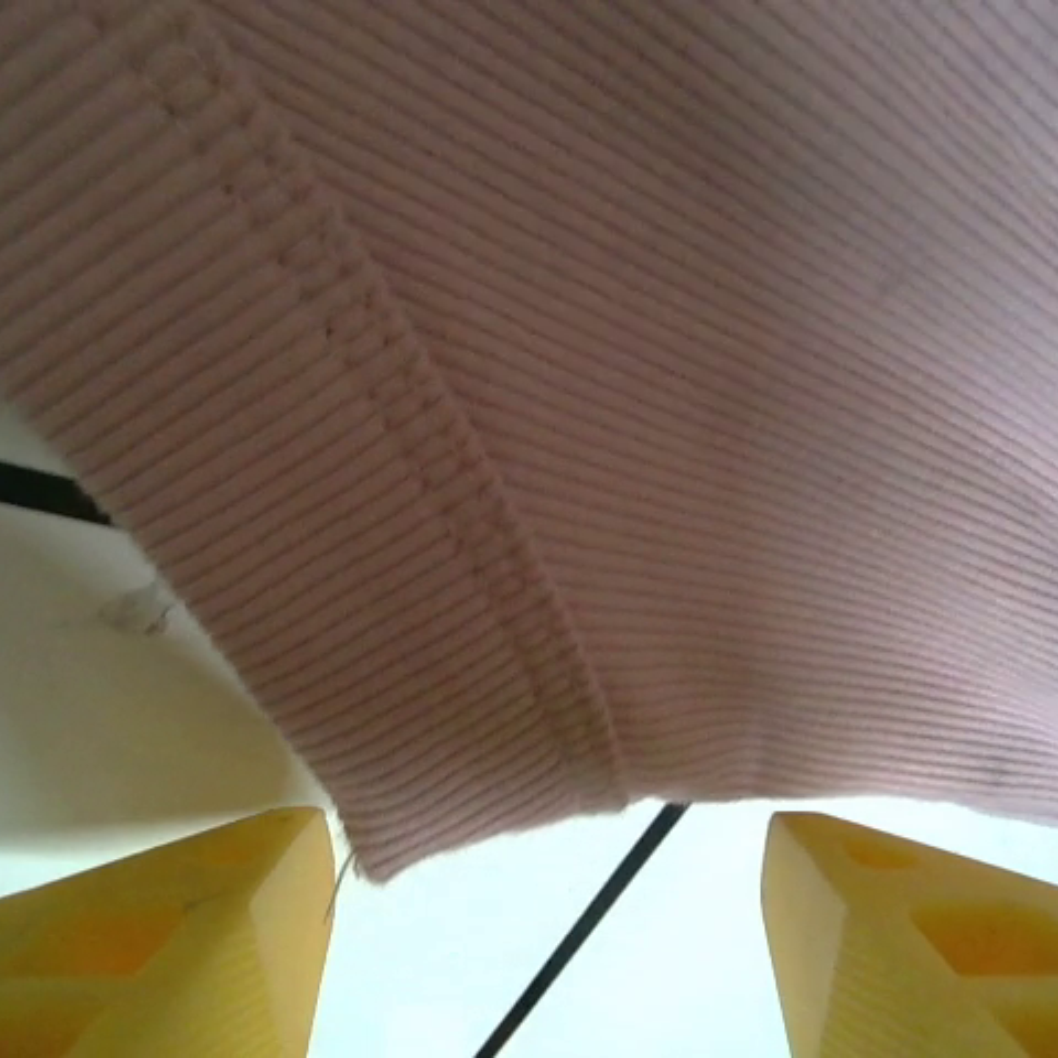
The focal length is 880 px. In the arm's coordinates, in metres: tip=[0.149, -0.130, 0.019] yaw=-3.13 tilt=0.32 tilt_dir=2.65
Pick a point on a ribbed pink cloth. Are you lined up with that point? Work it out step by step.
Ribbed pink cloth: pixel (618, 402)
Where the gripper would land: (540, 833)
Error right in the image ≈ 0.010 m
Error up in the image ≈ 0.047 m
Image right, in the arm's axes = (cos(yaw), sin(yaw)) = (cos(-3.13), sin(-3.13)) = (-1.000, -0.012)
Image up, in the arm's axes = (-sin(yaw), cos(yaw)) = (0.012, -1.000)
Move = error right × image right + error up × image up = 0.010 × (-1.000, -0.012) + 0.047 × (0.012, -1.000) = (-0.009, -0.047) m
Goal = tip + move = (0.149, -0.130) + (-0.009, -0.047) = (0.140, -0.177) m
Distance to move = √((-0.009)² + (-0.047)²) = 0.048 m
Lined up (within 0.02 m)? 0.048 ≥ 0.02, so no
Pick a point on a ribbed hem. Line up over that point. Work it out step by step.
Ribbed hem: pixel (69, 175)
Where the gripper would land: (540, 833)
Error right in the image ≈ -0.030 m
Error up in the image ≈ 0.068 m
Image right, in the arm's axes = (cos(yaw), sin(yaw)) = (cos(-3.13), sin(-3.13)) = (-1.000, -0.012)
Image up, in the arm's axes = (-sin(yaw), cos(yaw)) = (0.012, -1.000)
Move = error right × image right + error up × image up = -0.030 × (-1.000, -0.012) + 0.068 × (0.012, -1.000) = (0.031, -0.068) m
Goal = tip + move = (0.149, -0.130) + (0.031, -0.068) = (0.180, -0.198) m
Distance to move = √(0.031² + (-0.068)²) = 0.075 m
Lined up before the move (within 0.02 m)? 0.075 ≥ 0.02, so no
